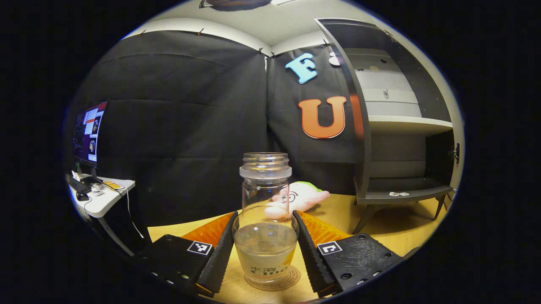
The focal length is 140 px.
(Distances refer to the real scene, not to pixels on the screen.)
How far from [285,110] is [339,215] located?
0.817m

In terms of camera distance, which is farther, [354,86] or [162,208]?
[162,208]

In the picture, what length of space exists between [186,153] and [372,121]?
859 millimetres

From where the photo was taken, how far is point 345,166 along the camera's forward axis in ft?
2.153

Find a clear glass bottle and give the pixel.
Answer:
(265, 219)

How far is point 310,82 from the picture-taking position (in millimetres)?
830

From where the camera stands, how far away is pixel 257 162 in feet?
0.337

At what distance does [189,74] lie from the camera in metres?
0.616

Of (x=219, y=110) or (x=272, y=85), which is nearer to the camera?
(x=219, y=110)

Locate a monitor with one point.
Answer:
(86, 135)

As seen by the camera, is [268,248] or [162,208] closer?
[268,248]

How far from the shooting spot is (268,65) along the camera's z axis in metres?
1.086

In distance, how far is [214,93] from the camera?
76.5 centimetres

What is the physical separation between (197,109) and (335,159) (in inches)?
34.74

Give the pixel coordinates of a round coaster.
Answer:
(291,279)

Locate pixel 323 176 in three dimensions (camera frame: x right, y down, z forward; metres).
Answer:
(0.319, 0.158, 0.738)

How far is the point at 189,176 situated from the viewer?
700 millimetres

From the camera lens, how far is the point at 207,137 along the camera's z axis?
2.507 feet

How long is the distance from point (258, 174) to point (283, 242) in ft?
0.231

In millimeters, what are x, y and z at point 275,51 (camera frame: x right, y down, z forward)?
(72, -1258, 1081)

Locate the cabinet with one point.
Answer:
(397, 126)
